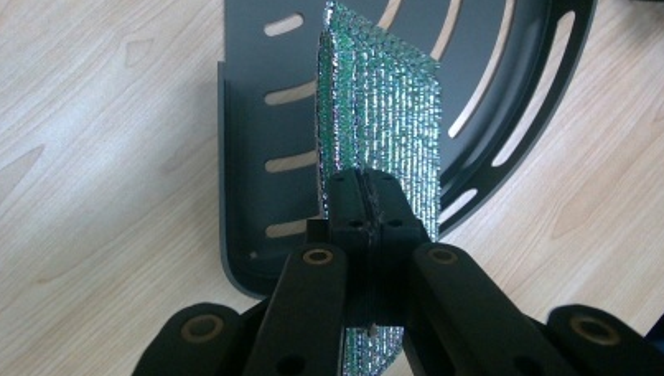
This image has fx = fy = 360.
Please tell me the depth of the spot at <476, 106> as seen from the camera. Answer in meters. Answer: about 0.246m
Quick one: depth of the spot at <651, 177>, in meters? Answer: about 0.283m
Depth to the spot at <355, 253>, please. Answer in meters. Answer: about 0.082m
